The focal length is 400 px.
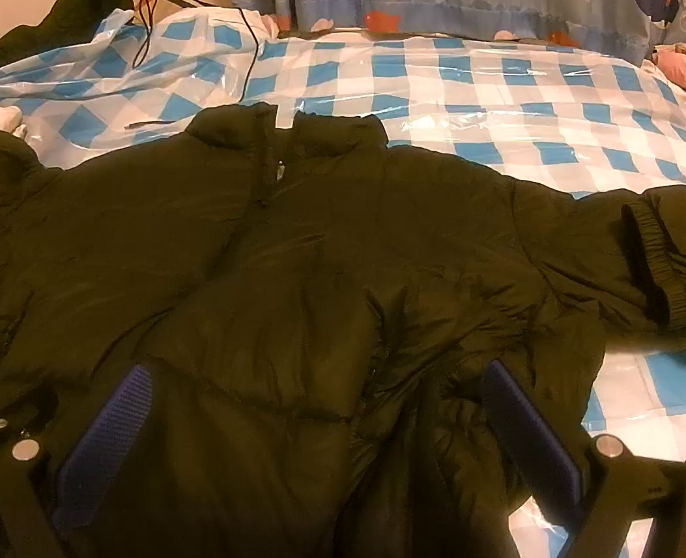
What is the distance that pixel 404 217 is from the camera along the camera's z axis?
35.1cm

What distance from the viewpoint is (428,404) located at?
208 mm

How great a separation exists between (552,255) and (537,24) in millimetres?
829

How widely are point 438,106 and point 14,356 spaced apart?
584mm

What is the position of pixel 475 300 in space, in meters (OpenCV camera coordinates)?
(0.088, 0.015, 0.258)

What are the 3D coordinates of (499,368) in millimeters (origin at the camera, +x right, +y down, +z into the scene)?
(43, 25, 104)

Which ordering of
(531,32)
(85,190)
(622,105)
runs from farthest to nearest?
(531,32) → (622,105) → (85,190)

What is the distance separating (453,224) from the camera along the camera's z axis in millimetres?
350

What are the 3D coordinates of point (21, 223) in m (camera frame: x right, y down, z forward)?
(-0.309, -0.049, 0.295)

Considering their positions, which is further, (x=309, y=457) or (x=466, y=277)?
(x=466, y=277)

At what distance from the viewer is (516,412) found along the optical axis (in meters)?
0.091

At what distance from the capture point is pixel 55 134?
0.422 m

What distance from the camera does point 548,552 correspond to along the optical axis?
0.518 ft

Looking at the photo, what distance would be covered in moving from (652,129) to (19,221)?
0.870 metres

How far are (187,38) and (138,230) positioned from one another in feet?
1.521

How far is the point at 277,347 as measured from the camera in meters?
0.206

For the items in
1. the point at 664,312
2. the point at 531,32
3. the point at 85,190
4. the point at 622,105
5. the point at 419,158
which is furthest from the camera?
the point at 531,32

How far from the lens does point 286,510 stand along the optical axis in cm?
16.3

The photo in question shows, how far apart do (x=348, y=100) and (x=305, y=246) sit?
354 millimetres

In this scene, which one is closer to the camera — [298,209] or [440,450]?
[440,450]

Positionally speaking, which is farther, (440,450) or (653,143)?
(653,143)

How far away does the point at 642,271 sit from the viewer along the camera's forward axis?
0.897 ft

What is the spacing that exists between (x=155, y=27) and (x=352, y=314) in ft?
2.219
